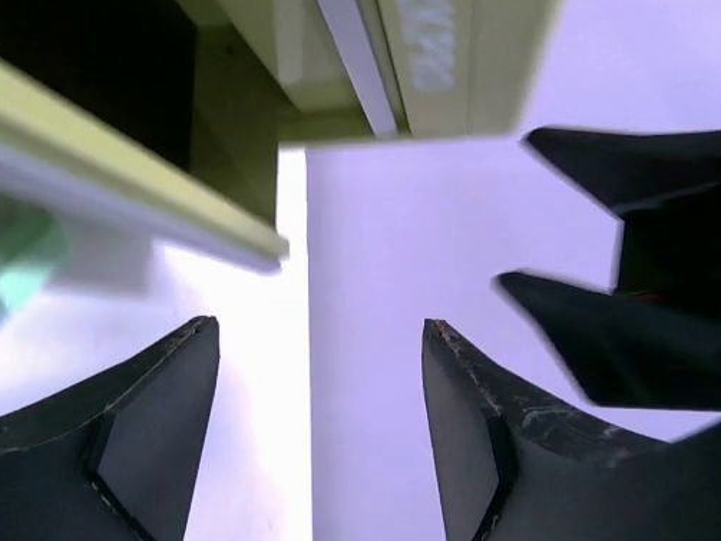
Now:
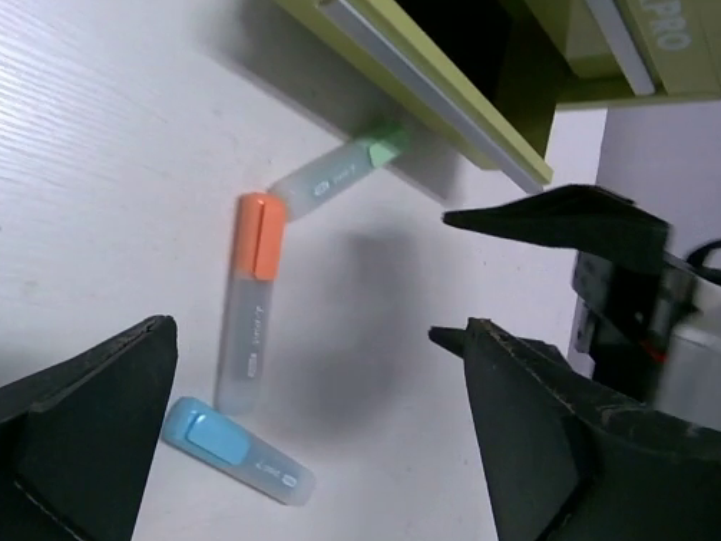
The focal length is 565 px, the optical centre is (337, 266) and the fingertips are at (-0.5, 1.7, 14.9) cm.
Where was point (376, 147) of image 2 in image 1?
[8, 276]
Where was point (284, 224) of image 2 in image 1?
out of view
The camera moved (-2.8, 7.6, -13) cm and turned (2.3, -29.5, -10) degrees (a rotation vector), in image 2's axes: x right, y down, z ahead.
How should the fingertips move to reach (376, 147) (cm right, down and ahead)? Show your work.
Same point in image 1: (8, 276)
Lens distortion: small
Corrected for the turn = (8, 276) rotated by (-2.3, 29.5, 10) degrees = (330, 270)
Parallax in y = 270 − 147 = 123 px
Pixels from centre = 270 − 266 = 4 px
Depth = (focal length × move down − pixels from centre × move ahead) / parallax = (565 × 7.6 − 4 × (-13)) / 123 = (4294 − (-52)) / 123 = 4346 / 123 = 35.3 cm
Right of the camera = (x − centre x) × depth / focal length = (376 − 337) × 35.3 / 565 = 2.4 cm
Down from the camera = (y − centre y) × depth / focal length = (147 − 266) × 35.3 / 565 = -7.4 cm
Offset = (right, down, depth) − fingertips = (2.4, -7.4, 35.3) − (-0.5, 1.7, 14.9) = (2.9, -9.1, 20.4) cm
Between the fingers? no
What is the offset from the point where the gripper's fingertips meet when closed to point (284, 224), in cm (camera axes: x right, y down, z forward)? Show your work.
Same point in image 1: out of view, so can't triangulate
Estimated depth ≈ 30.1 cm
Right of the camera = (x − centre x) × depth / focal length = (284 − 337) × 30.1 / 565 = -2.8 cm
Down from the camera = (y − centre y) × depth / focal length = (224 − 266) × 30.1 / 565 = -2.2 cm
Offset = (right, down, depth) − fingertips = (-2.8, -2.2, 30.1) − (-0.5, 1.7, 14.9) = (-2.3, -3.9, 15.2) cm
Between the fingers? no
